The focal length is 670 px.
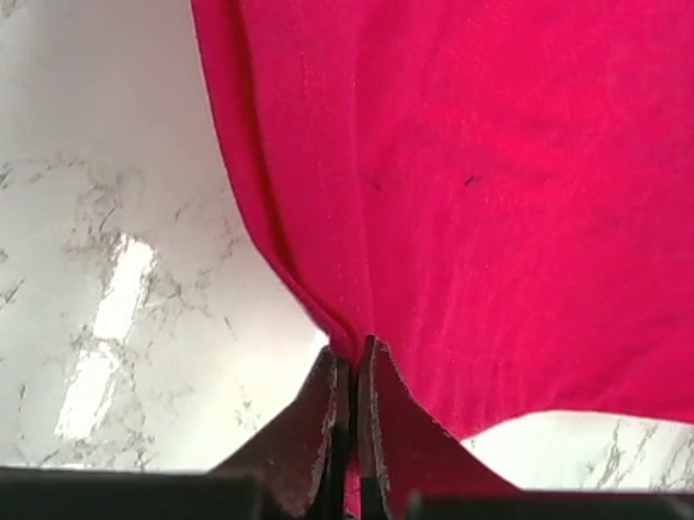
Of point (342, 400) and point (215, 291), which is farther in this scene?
point (215, 291)

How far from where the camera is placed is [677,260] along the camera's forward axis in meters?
0.36

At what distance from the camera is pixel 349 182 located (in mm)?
225

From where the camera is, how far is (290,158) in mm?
209

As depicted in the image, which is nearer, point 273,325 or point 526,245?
point 273,325

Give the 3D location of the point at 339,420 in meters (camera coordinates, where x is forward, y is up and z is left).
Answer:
(0.098, -0.024, 0.001)

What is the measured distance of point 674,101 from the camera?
0.32 meters

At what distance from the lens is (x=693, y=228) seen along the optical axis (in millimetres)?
362

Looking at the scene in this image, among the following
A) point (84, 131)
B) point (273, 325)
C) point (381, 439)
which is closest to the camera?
point (381, 439)

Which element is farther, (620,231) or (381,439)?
(620,231)

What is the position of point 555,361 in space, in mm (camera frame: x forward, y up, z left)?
(336, -52, -106)

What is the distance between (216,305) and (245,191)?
50 mm

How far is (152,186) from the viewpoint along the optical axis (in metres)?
0.22

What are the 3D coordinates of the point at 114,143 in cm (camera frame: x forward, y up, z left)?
(20.6, 3.6, 7.1)

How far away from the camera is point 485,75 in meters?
0.25

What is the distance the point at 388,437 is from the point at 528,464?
312 millimetres

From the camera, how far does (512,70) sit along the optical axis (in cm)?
25.9

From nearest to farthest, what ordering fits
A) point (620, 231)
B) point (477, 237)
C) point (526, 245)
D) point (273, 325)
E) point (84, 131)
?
1. point (84, 131)
2. point (273, 325)
3. point (477, 237)
4. point (526, 245)
5. point (620, 231)

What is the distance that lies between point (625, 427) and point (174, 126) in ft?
1.10

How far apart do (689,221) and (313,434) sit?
33.3 cm

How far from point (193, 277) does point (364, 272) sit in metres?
0.06

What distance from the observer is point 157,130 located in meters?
0.21

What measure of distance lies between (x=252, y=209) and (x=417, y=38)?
3.20 inches
